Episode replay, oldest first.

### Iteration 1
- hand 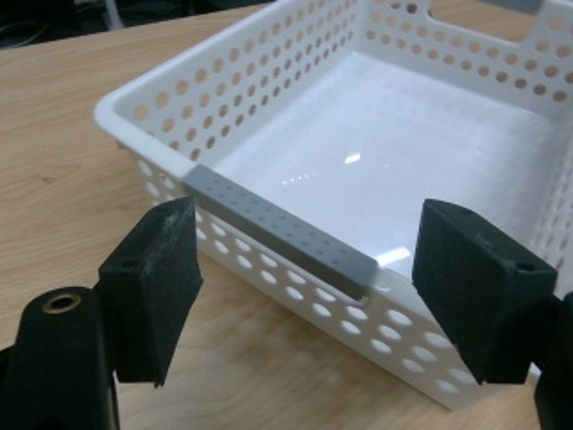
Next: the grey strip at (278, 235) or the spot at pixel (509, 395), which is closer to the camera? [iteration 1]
the grey strip at (278, 235)
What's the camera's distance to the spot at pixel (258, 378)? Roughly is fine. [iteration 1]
18 cm

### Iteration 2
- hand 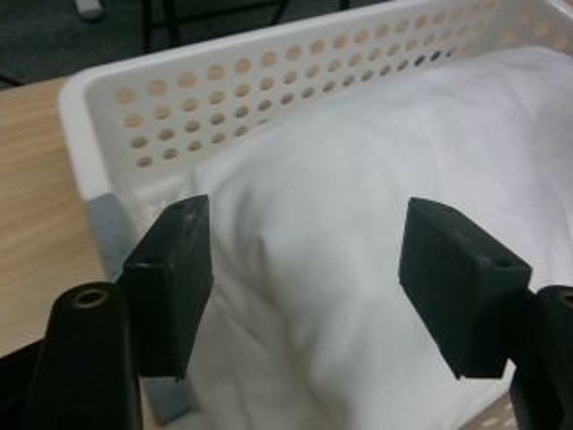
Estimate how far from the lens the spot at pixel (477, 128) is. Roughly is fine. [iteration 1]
31 cm
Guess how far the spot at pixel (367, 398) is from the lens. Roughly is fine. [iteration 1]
18 cm
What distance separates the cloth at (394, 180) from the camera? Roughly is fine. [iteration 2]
15 cm
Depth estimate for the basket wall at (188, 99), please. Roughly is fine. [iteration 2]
20 cm
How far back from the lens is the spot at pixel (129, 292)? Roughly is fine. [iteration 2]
7 cm
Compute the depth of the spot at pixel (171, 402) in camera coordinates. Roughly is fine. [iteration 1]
17 cm
